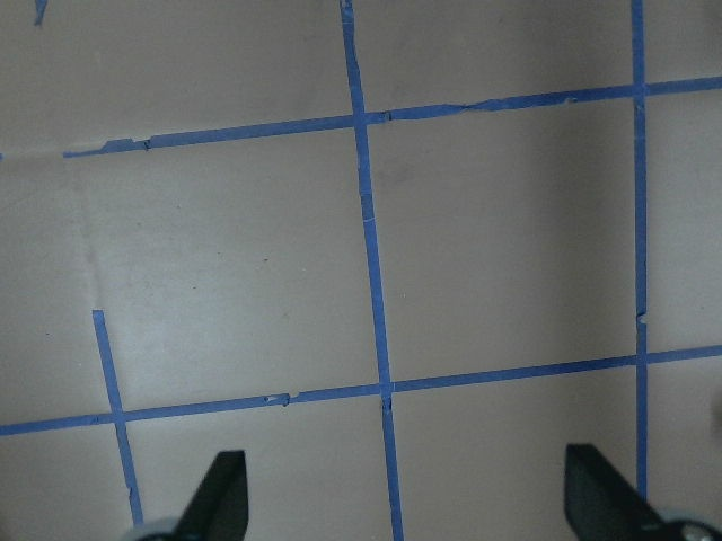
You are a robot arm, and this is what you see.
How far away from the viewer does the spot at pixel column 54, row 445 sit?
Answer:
483 mm.
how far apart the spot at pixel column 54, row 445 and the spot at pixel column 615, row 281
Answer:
539 mm.
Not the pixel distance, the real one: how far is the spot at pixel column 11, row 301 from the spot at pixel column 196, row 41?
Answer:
279 mm.
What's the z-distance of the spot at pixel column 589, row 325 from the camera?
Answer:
480 mm.
